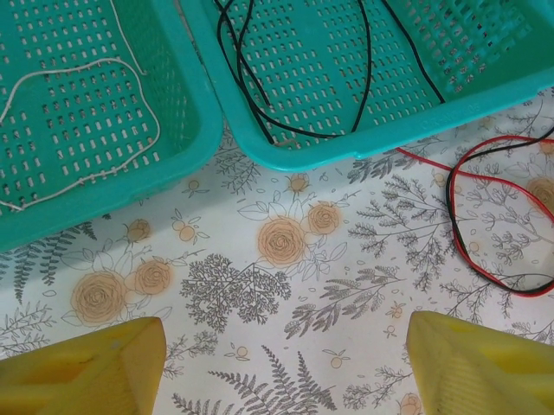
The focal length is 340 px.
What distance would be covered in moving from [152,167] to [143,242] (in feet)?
0.37

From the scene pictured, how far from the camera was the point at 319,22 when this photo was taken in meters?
0.35

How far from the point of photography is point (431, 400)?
82 mm

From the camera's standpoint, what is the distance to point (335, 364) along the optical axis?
0.26 m

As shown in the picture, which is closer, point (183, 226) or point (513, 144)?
point (183, 226)

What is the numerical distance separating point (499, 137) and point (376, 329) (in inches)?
9.08

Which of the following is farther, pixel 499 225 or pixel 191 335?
pixel 499 225

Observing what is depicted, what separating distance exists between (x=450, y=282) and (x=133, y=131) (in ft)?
1.00

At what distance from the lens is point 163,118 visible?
293 mm

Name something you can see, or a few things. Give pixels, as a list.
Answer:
- pale cable [138,79]

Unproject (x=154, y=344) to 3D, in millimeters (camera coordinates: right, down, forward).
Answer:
(-33, 36, 89)

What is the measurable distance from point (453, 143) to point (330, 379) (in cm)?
24.5

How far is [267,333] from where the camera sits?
0.856 feet

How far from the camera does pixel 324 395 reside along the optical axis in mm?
253

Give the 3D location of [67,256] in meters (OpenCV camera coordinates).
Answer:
(-0.165, 0.038, 0.261)

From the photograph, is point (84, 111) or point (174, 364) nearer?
point (174, 364)

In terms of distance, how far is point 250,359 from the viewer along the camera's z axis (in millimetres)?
254

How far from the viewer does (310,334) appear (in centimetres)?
26.4
